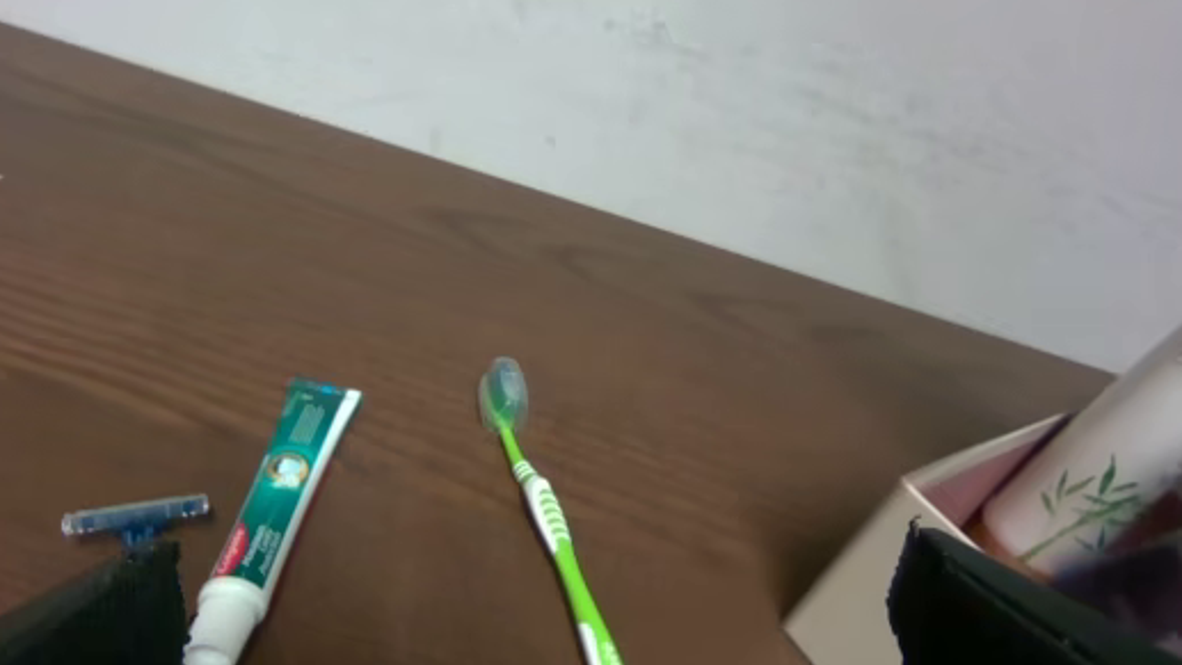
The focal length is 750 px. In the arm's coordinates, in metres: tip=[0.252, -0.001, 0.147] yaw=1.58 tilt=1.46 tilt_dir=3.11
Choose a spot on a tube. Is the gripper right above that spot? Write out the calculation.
Tube: at (286, 467)
Spot straight below the gripper: below the picture
Error right in the picture ≈ -0.045 m
Error up in the picture ≈ 0.144 m
Picture right, in the arm's axes = (cos(yaw), sin(yaw)) = (cos(1.58), sin(1.58)) = (-0.009, 1.000)
Picture up, in the arm's axes = (-sin(yaw), cos(yaw)) = (-1.000, -0.009)
Move = error right × picture right + error up × picture up = -0.045 × (-0.009, 1.000) + 0.144 × (-1.000, -0.009) = (-0.144, -0.046) m
Target = tip + move = (0.252, -0.001) + (-0.144, -0.046) = (0.108, -0.047) m
Distance to move = √((-0.144)² + (-0.046)²) = 0.151 m
Lined up (within 0.02 m)? 0.151 ≥ 0.02, so no
